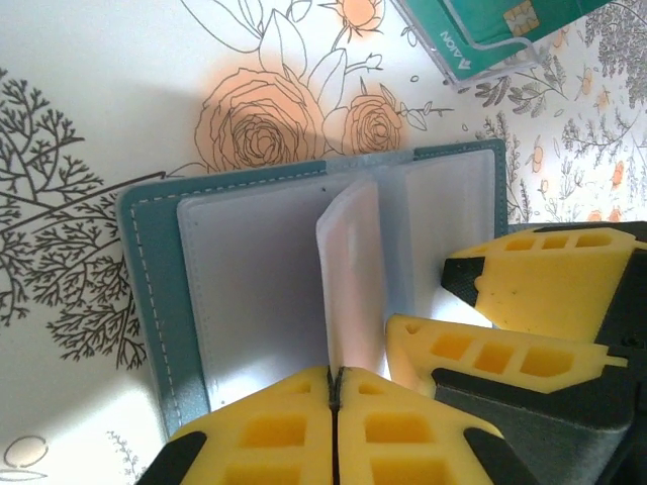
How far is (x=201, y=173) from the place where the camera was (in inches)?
3.90

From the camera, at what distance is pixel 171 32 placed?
0.090 m

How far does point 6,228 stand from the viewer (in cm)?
7.7

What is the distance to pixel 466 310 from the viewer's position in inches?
6.71

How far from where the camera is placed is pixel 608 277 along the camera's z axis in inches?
5.01

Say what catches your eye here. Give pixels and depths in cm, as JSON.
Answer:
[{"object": "teal card", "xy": [495, 25], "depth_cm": 13.1}, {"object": "slate-blue card holder", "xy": [152, 273], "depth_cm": 8.7}]

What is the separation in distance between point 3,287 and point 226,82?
0.067m

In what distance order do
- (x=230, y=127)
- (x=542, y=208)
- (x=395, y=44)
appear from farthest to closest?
1. (x=542, y=208)
2. (x=395, y=44)
3. (x=230, y=127)

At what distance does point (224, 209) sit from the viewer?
96 millimetres

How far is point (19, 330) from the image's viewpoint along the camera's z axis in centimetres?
8.1

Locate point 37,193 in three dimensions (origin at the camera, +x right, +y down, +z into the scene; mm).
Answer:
(-59, -10, 79)

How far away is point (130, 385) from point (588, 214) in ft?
0.933

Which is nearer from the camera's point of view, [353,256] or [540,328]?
[353,256]

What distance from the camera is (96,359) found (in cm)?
9.1

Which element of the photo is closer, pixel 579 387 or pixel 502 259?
pixel 579 387

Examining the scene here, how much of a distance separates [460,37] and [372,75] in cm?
3.7

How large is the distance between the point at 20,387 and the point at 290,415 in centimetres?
6.0

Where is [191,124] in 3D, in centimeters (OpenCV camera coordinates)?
(-3.3, -2.9, 9.6)
